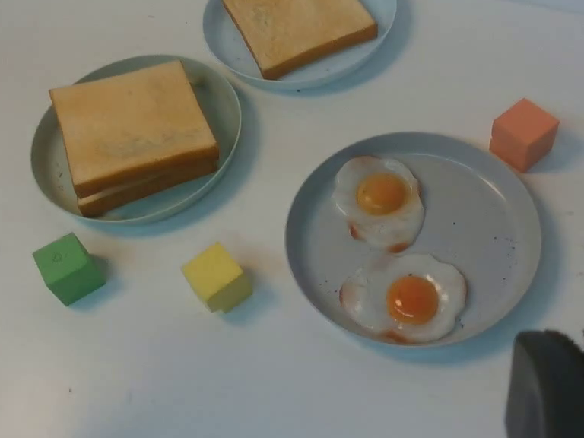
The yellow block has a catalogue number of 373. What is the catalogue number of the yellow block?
373
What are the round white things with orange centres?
Fried eggs
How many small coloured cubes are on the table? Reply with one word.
Three
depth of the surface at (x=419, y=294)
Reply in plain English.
The camera sees the surface at (x=419, y=294) at a depth of 19.2 in.
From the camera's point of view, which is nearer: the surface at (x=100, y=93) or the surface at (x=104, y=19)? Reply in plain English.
Depth-wise, of the surface at (x=100, y=93) and the surface at (x=104, y=19), the nearer is the surface at (x=100, y=93).
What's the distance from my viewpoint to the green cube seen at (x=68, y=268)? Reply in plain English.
The green cube seen at (x=68, y=268) is at a depth of 20.5 in.
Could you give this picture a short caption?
Breakfast foods and colourful blocks on a white table
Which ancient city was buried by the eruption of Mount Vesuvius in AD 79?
The Roman city of Pompeii was buried by the eruption.
